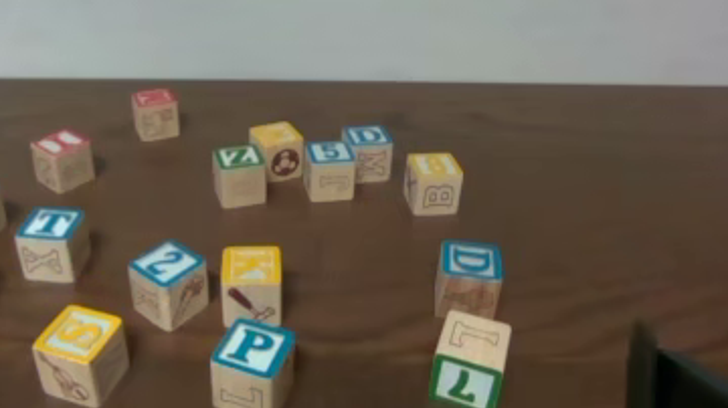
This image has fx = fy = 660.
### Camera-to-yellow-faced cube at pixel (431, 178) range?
42.5 centimetres

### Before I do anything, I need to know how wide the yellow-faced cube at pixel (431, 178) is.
3.5 centimetres

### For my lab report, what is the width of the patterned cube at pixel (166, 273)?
4.4 centimetres

